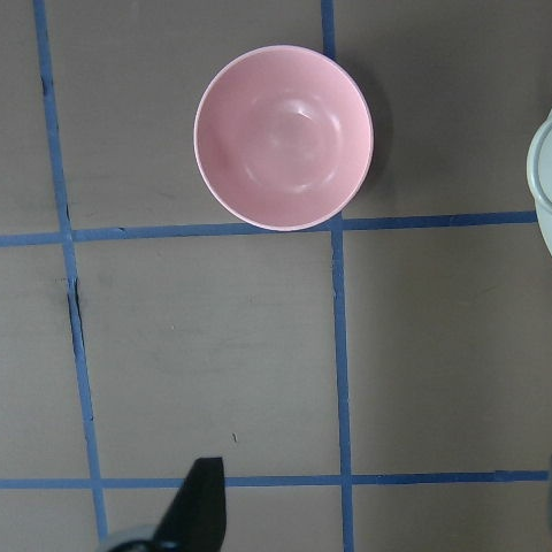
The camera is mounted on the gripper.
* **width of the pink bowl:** 5.2 inches
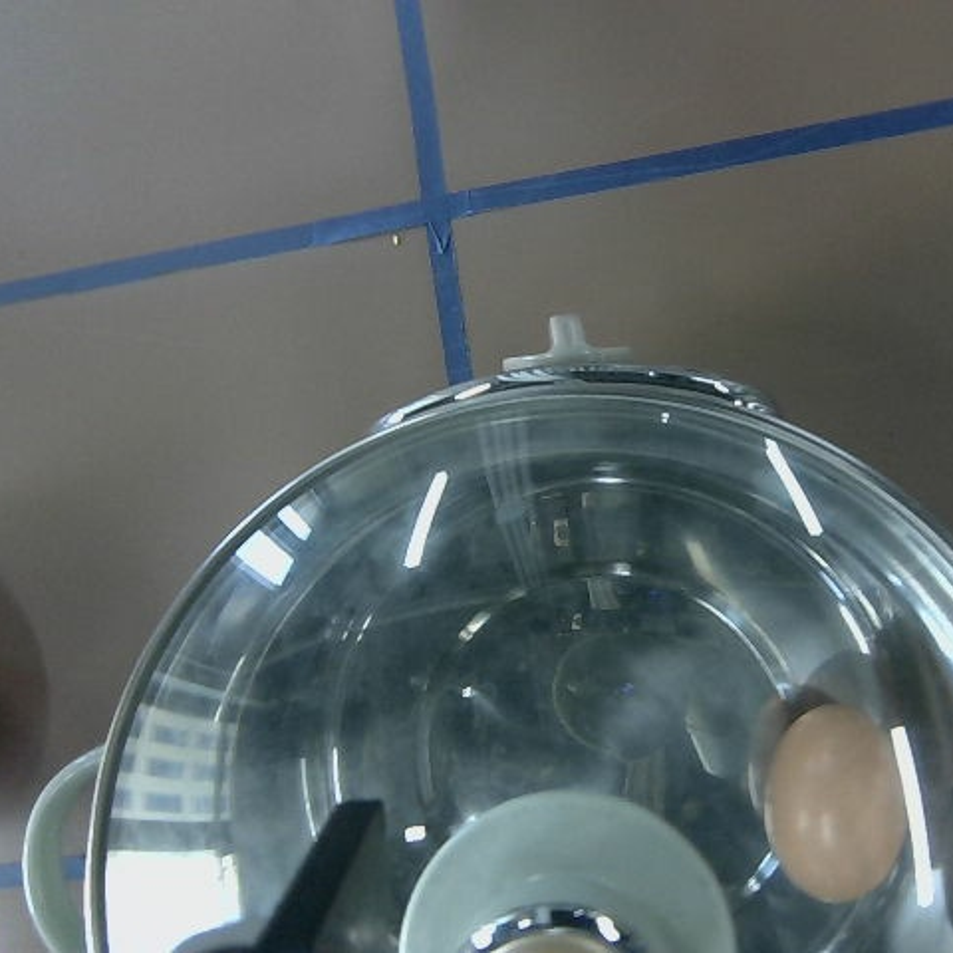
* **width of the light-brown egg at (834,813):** 1.6 inches
